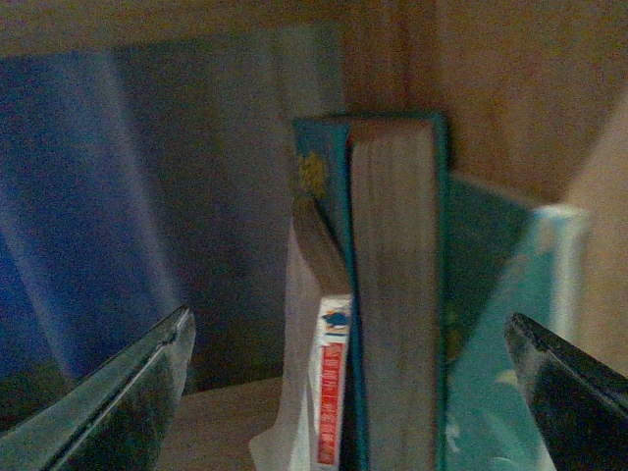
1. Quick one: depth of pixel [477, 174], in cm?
17.6 cm
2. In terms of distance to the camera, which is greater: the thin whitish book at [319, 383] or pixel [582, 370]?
the thin whitish book at [319, 383]
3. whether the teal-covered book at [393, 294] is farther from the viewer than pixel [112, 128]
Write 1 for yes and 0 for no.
0
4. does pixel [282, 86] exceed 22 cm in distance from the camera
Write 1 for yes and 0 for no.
1
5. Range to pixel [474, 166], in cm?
17.8 cm
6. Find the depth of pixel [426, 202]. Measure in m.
0.190 m
